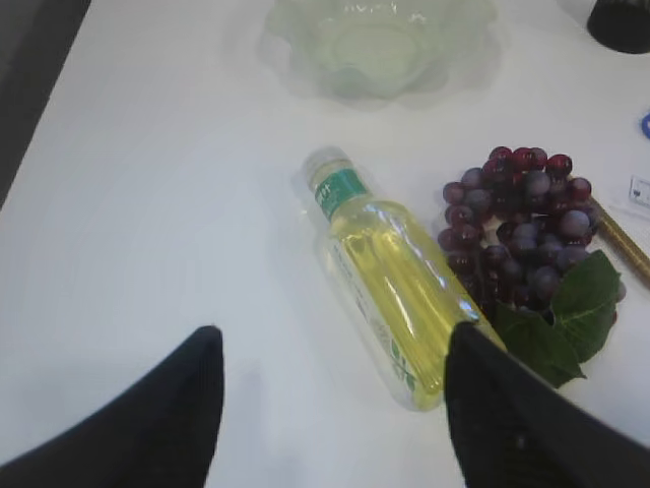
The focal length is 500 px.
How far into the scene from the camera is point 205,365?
103 millimetres

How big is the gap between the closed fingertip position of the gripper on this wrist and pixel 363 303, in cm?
21.9

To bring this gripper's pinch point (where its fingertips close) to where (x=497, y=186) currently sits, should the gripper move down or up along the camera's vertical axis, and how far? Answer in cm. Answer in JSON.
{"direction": "up", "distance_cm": 6.3}

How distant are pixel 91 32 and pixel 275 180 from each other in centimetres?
30.6

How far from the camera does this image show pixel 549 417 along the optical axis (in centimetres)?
7.9

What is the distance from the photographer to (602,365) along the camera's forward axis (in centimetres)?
34.6

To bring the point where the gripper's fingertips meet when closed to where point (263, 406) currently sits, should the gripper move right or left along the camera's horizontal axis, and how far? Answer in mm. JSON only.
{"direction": "left", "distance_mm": 44}

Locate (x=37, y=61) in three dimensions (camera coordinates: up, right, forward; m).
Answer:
(0.202, -0.351, 0.614)

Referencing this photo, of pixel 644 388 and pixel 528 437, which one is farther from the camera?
pixel 644 388

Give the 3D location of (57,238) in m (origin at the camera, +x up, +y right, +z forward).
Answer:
(-0.009, -0.221, 0.415)

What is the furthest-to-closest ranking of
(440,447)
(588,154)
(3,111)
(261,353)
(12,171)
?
(3,111) → (12,171) → (588,154) → (261,353) → (440,447)

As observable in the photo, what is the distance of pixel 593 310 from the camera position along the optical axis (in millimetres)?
307

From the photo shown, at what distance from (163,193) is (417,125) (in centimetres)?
24.3

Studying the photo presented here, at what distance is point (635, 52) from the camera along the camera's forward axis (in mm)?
521

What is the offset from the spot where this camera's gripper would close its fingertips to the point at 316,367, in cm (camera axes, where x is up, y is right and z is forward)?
(-6.6, -0.9, 23.0)

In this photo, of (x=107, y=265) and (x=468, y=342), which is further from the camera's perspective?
(x=107, y=265)

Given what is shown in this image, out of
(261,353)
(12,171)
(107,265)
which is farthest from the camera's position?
(12,171)

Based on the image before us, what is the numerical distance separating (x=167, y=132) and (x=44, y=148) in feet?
0.37

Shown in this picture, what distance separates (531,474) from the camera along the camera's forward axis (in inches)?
2.98

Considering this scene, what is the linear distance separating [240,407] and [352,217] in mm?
150

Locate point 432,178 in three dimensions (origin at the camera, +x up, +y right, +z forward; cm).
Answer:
(4.3, 9.4, 44.1)

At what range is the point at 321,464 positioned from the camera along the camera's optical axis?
0.32 metres

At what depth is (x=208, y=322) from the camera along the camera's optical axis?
0.37 m

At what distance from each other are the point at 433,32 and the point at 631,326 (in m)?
0.34

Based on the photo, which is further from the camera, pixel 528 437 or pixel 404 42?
pixel 404 42

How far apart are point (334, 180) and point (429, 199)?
9.7cm

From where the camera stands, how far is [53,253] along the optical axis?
1.335ft
